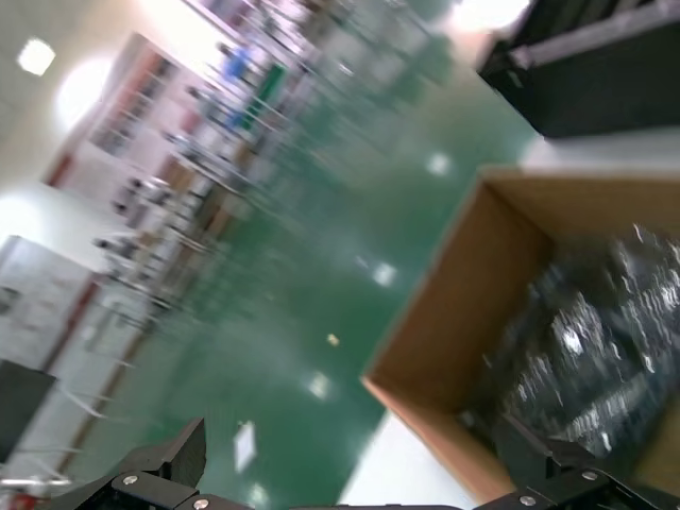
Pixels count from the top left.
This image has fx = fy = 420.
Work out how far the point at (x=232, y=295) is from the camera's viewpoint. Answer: approx. 14 feet
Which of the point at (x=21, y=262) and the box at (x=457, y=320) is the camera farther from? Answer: the point at (x=21, y=262)
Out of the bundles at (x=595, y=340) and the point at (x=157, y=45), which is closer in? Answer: the bundles at (x=595, y=340)
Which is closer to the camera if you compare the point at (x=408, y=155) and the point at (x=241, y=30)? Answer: the point at (x=408, y=155)
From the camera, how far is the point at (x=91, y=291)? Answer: approx. 21 feet
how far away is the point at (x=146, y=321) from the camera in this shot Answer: approx. 22 feet
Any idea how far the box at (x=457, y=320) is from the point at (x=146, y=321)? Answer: approx. 23 feet
